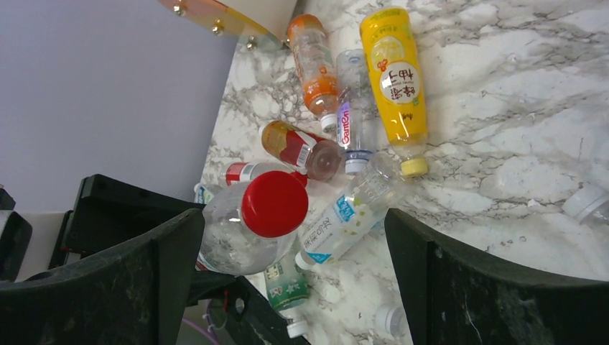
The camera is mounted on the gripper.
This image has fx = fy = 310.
Looking at the image, the red cap at (276, 198) is positioned relative to the yellow bottle in this vertical direction: down.
The depth of the red cap at (276, 198) relative to the yellow bottle, from the camera's perspective: closer.
from the camera's view, the red cap at (276, 198) is, relative to the yellow bottle, on the left.
